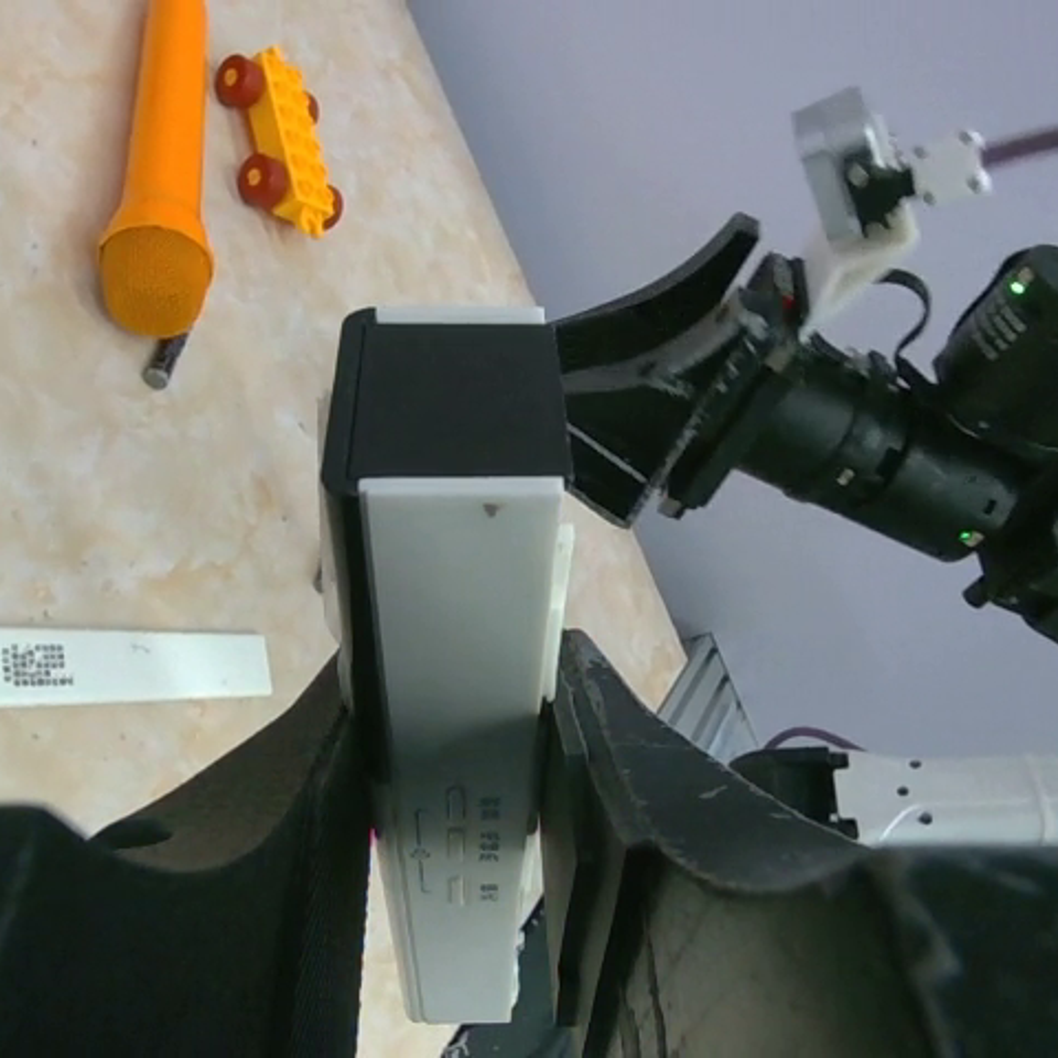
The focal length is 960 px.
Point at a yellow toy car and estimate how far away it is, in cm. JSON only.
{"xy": [283, 186], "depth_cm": 52.6}
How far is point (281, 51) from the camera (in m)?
0.613
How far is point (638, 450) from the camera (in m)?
0.366
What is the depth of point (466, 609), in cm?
9.6
